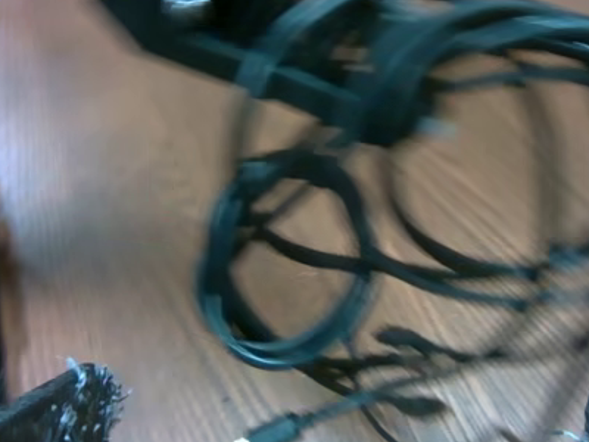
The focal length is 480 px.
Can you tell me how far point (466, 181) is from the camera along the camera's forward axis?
508 mm

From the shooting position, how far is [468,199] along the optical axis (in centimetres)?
49.5

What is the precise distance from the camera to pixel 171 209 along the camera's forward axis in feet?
1.777

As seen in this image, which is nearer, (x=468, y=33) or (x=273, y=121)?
(x=468, y=33)

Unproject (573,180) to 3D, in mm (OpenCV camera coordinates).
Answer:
(307, -45, 489)

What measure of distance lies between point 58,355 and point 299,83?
1.431 feet

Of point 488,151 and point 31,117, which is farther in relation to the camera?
point 31,117

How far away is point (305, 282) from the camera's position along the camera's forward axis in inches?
18.42

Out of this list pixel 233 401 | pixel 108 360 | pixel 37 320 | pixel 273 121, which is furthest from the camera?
pixel 273 121

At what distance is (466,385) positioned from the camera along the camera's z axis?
1.286ft

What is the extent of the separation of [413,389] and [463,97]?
367mm

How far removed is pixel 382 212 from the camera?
19.67 inches

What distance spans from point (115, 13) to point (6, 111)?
0.646 m

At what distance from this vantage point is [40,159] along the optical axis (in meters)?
0.611

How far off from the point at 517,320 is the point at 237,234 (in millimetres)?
359

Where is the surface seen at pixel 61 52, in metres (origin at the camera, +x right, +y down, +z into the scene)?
(-0.331, -0.243, 0.730)

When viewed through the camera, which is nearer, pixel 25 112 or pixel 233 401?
pixel 233 401

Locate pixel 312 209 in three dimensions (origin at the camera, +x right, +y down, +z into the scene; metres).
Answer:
(0.021, -0.012, 0.515)

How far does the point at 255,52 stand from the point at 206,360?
366 millimetres

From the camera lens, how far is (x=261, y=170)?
0.143 m

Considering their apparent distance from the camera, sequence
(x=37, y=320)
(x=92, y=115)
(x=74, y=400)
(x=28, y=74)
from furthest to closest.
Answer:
(x=28, y=74)
(x=92, y=115)
(x=37, y=320)
(x=74, y=400)

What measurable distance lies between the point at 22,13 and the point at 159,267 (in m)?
0.556

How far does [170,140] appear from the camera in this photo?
601 mm
